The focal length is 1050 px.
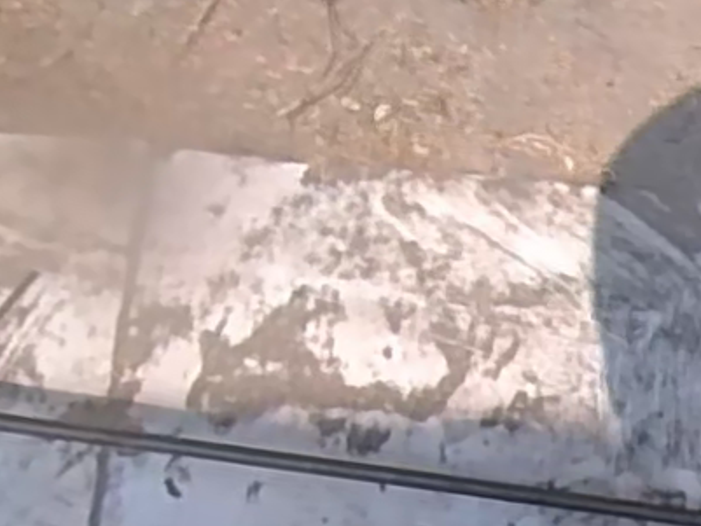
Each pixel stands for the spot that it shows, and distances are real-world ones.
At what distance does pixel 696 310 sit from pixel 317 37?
0.255 metres

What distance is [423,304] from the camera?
0.550m

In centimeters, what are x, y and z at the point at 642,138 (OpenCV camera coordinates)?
(15.3, -6.6, 53.6)

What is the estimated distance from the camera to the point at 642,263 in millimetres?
526

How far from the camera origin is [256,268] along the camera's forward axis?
575mm

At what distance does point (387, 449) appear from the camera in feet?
1.780

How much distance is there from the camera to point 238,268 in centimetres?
57.6

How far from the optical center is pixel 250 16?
62.4 centimetres

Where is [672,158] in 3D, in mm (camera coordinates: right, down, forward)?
(167, -56, 530)

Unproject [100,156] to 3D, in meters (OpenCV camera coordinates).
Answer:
(-0.122, -0.055, 0.610)

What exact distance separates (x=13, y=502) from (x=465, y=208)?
0.266 m

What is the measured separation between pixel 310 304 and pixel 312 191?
6.0 cm

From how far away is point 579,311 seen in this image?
1.740ft

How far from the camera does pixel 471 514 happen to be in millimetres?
523

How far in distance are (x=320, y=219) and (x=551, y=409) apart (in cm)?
15.6

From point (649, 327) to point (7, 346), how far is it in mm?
326

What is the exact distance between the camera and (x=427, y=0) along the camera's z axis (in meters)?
0.585
